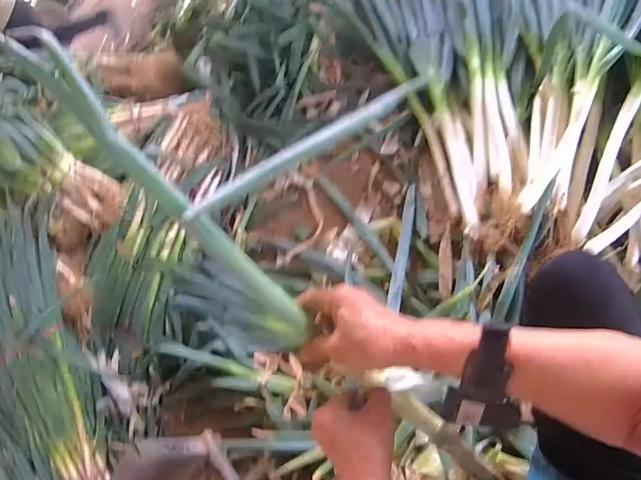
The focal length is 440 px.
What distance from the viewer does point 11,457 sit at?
0.879 m

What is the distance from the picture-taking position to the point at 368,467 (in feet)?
1.103

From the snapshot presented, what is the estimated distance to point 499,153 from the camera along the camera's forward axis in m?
0.812

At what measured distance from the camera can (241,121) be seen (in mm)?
1333

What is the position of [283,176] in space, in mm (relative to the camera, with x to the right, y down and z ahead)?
(-103, -179, 1215)

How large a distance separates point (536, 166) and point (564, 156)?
6.0 cm

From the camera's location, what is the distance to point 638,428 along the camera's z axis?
234 mm

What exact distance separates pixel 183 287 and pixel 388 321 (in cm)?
93.3

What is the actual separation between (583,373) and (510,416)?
0.340 metres

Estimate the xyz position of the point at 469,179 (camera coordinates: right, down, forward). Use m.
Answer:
(0.301, -0.130, 0.855)

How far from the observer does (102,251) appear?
1.162 m

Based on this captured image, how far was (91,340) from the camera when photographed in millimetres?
1117

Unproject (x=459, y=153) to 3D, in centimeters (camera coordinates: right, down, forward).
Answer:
(29.5, -19.3, 90.1)

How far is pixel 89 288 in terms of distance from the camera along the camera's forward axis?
1140 millimetres

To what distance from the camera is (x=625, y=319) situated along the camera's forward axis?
0.322m

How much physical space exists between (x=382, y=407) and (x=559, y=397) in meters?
0.167
